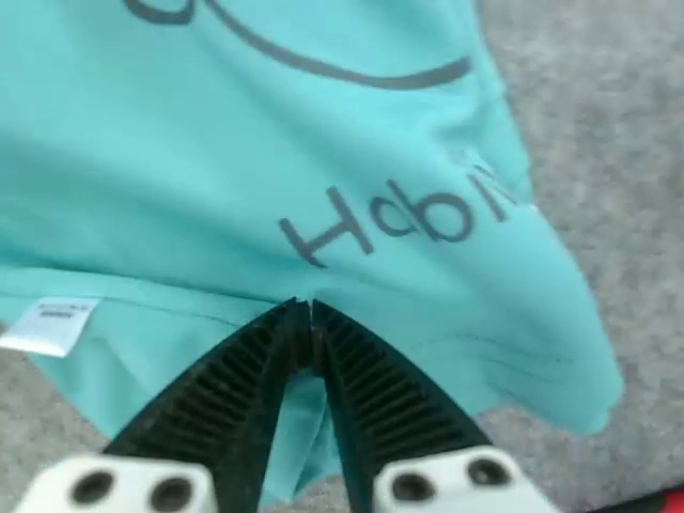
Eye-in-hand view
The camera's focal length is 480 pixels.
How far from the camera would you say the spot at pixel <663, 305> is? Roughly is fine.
148 mm.

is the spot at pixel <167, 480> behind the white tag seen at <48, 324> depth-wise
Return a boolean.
False

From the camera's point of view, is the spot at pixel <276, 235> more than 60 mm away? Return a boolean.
True

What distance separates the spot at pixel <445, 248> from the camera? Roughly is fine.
128 mm.

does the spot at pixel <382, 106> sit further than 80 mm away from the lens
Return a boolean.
True

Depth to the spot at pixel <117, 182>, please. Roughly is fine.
125 mm.

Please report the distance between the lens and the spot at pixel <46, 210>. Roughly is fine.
129 mm.

